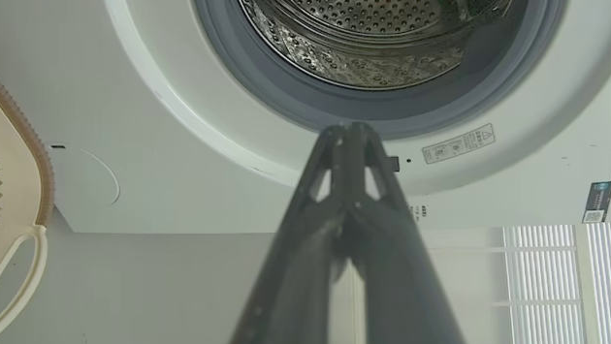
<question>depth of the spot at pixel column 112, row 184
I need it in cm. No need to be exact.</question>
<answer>about 64cm</answer>
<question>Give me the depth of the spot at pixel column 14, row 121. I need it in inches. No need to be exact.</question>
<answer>about 19in</answer>
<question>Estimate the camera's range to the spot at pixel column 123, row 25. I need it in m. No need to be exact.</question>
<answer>about 0.48m</answer>
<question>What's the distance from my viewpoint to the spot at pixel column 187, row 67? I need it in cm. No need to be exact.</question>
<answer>about 52cm</answer>
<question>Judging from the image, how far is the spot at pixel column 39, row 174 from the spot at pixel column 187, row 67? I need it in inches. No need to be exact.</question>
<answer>about 7in</answer>
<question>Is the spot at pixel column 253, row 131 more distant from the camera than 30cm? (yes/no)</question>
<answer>yes</answer>
